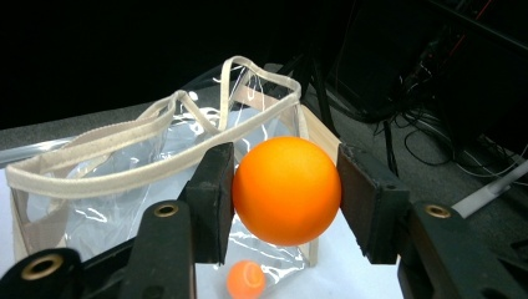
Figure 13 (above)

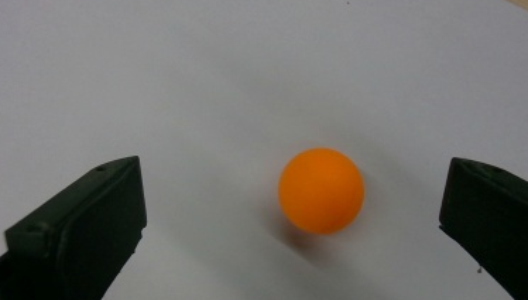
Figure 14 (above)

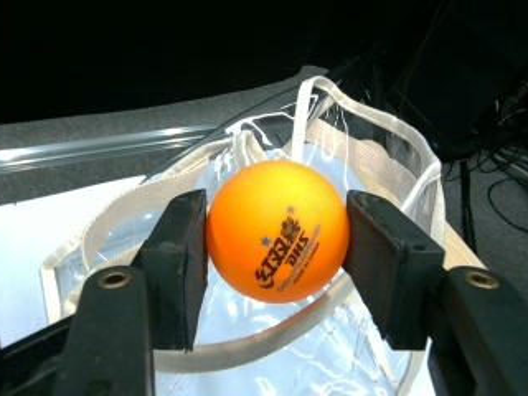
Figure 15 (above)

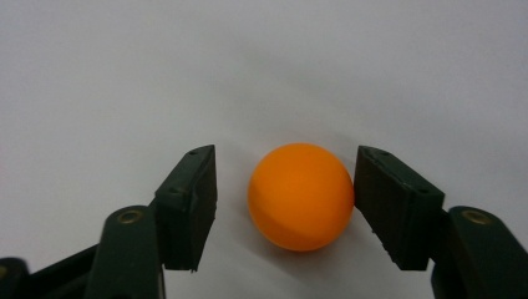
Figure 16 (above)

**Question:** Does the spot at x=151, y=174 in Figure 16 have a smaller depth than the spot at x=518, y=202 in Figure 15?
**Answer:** Yes.

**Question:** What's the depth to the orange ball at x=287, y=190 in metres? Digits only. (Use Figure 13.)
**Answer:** 0.085

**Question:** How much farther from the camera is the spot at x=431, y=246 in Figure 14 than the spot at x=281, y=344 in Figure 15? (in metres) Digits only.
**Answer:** 0.052

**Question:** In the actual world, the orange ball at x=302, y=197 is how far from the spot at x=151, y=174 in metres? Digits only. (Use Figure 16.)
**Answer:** 0.075

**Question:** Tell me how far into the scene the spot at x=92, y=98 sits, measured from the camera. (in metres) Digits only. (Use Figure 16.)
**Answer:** 0.137

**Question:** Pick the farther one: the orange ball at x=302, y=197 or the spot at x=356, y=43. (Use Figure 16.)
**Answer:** spot at x=356, y=43

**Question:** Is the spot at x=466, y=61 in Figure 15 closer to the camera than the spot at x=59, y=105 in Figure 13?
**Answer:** No.

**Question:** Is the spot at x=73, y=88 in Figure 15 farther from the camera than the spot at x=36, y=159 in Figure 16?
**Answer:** Yes.

